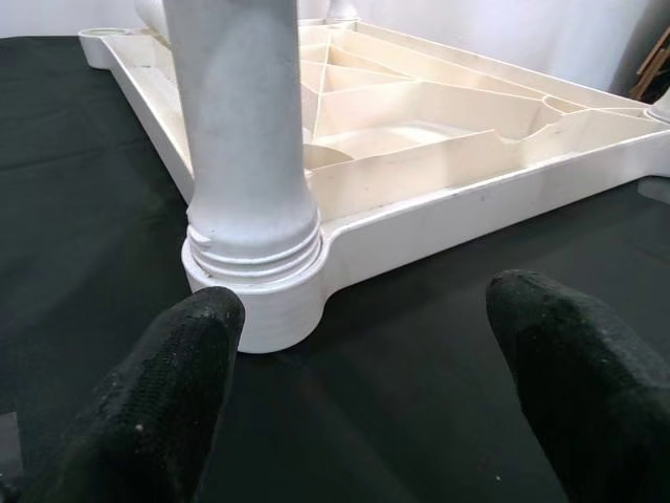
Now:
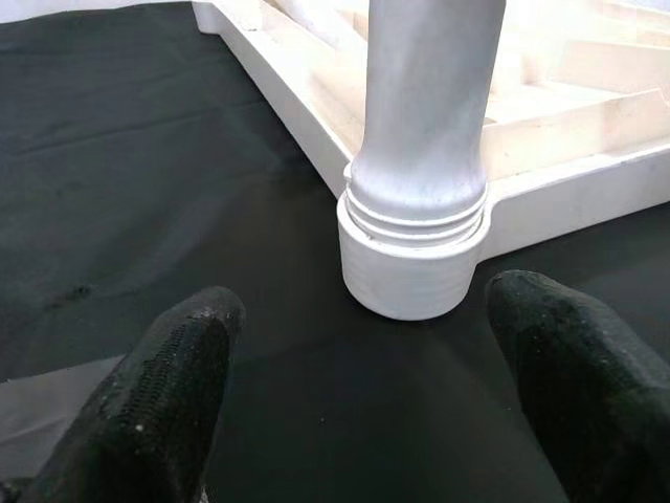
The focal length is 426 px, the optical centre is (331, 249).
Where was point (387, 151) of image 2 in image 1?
[217, 193]
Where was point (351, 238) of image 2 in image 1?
[193, 278]
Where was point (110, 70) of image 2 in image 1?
out of view
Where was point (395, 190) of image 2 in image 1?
[227, 230]
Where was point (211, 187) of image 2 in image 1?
[78, 227]
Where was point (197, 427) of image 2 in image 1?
on the gripper
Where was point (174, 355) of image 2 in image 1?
on the gripper
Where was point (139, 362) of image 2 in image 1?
on the gripper
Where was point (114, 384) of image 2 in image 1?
on the gripper
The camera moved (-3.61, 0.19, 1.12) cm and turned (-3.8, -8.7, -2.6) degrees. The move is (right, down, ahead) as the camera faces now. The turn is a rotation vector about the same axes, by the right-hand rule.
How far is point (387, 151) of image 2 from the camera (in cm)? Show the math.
Same point in image 1: (217, 193)
Lens distortion: small
Corrected for the turn = (217, 193) rotated by (3.8, 8.7, 2.6) degrees = (286, 162)
Disparity in x = 286 − 387 = -101 px
Pixels from centre = 286 − 331 = -45 px
Depth = (focal length × move right − pixels from centre × move ahead) ÷ disparity = (426 × (-3.61) − (-45) × 1.12) ÷ (-101) = (-1537.86 − (-50.4)) ÷ (-101) = -1487.46 ÷ (-101) = 14.7 cm
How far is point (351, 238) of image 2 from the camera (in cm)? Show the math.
Same point in image 1: (193, 278)
Lens distortion: small
Corrected for the turn = (193, 278) rotated by (3.8, 8.7, 2.6) degrees = (261, 245)
Disparity in x = 261 − 351 = -90 px
Pixels from centre = 261 − 331 = -70 px
Depth = (focal length × move right − pixels from centre × move ahead) ÷ disparity = (426 × (-3.61) − (-70) × 1.12) ÷ (-90) = (-1537.86 − (-78.4)) ÷ (-90) = -1459.46 ÷ (-90) = 16.2 cm
